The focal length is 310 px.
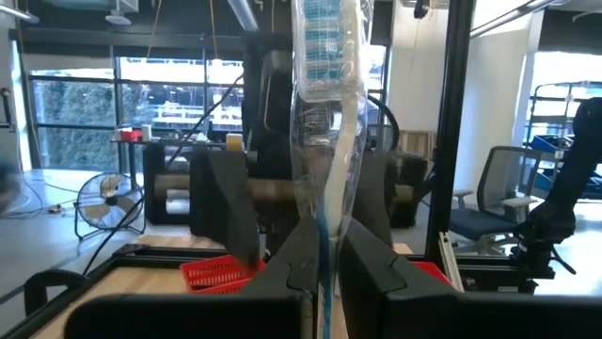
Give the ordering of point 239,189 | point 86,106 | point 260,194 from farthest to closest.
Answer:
point 86,106
point 260,194
point 239,189

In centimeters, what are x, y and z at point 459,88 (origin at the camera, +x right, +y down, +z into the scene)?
(31.9, -17.2, 61.7)

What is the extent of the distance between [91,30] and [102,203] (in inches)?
113.12

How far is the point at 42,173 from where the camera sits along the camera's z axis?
14.167ft

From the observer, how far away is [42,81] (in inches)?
170.56

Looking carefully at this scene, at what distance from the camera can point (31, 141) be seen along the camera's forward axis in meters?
4.38

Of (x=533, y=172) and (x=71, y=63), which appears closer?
(x=533, y=172)

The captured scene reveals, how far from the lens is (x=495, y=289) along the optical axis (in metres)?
0.69

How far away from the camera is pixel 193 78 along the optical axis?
442.3 cm

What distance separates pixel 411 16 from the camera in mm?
4466

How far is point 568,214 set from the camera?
0.64m

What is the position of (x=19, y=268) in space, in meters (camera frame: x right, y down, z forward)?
(-2.147, 0.730, 2.284)

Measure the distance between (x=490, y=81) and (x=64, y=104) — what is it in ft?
19.26

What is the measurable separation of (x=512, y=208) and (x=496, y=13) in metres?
2.58

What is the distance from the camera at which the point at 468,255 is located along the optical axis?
2.493 feet

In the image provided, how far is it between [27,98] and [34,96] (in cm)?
8.2

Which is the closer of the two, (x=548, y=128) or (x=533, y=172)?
(x=533, y=172)
